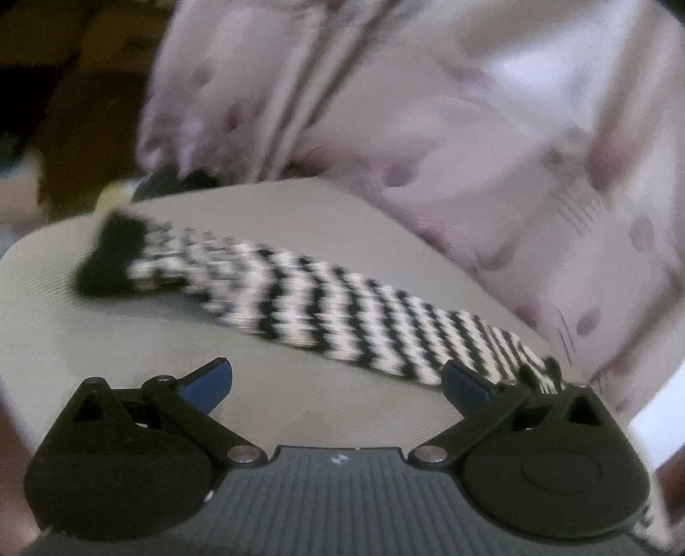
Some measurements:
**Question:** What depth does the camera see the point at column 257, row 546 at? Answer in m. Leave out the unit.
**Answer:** 0.035

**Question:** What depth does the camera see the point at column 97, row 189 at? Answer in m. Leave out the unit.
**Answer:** 0.634

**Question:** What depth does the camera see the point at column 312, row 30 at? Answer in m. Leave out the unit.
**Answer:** 0.456

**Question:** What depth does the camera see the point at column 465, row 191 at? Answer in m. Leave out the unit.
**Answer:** 0.552

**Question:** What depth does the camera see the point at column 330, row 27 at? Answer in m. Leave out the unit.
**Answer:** 0.450

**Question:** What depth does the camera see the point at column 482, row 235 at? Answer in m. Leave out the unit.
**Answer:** 0.561

